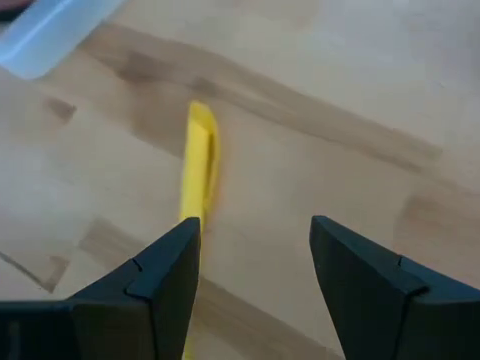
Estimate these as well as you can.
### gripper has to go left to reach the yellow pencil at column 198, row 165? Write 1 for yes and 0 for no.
1

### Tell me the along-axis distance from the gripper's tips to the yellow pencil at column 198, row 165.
2.0 inches

